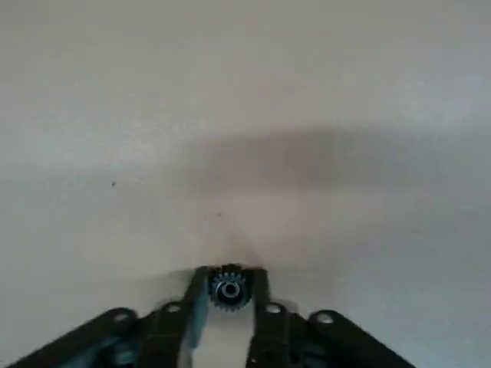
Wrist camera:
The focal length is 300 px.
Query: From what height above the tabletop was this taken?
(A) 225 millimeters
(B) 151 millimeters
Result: B
